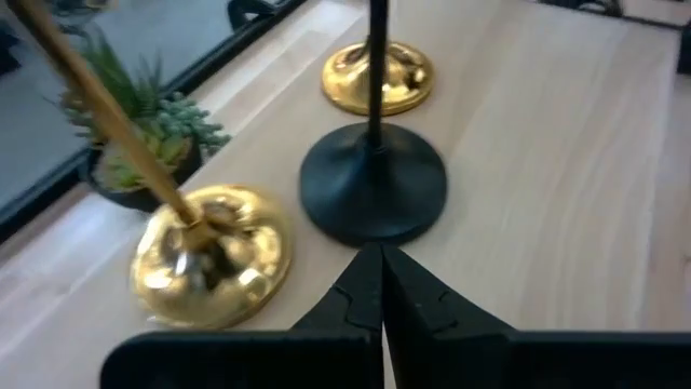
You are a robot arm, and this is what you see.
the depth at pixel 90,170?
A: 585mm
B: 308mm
B
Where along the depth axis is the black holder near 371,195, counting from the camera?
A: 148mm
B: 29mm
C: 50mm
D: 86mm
A
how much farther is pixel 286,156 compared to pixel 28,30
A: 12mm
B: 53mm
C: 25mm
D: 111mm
D
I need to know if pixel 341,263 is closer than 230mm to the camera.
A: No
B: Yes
B
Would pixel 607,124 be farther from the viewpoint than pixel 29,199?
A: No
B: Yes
A
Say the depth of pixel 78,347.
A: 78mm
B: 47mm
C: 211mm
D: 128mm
D
